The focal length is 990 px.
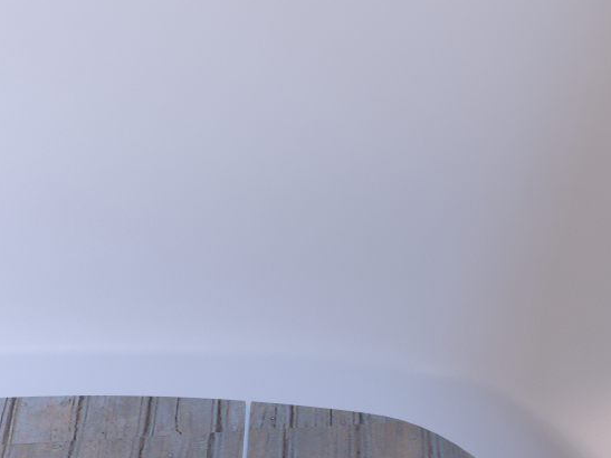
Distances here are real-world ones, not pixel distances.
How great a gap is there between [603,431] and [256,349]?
1.45 feet

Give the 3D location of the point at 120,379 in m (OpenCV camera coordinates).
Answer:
(-0.24, 0.19, 1.30)

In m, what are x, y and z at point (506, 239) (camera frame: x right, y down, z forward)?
(0.23, 0.01, 1.10)

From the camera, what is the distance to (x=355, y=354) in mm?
1235

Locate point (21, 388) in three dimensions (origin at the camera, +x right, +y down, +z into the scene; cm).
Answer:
(-37, 21, 131)

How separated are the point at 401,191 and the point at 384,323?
7.3 inches

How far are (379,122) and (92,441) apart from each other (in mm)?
543

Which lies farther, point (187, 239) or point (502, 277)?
point (187, 239)

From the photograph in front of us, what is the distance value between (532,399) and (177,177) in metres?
0.49

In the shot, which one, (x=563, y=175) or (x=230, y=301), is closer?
(x=563, y=175)

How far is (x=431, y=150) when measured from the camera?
3.52ft

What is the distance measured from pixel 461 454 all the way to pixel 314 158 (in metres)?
0.39

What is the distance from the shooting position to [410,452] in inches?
46.4

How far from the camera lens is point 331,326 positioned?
1233 mm

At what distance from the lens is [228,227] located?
1195 millimetres

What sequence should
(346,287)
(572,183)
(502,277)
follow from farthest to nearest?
(346,287), (502,277), (572,183)

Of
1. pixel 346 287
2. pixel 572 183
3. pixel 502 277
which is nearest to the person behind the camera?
pixel 572 183

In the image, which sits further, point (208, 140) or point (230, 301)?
point (230, 301)

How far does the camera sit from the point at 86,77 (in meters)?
1.11

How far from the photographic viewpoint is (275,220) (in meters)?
1.18

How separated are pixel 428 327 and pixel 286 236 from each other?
0.67 ft

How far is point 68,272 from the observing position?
1.27 metres

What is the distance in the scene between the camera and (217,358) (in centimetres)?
128
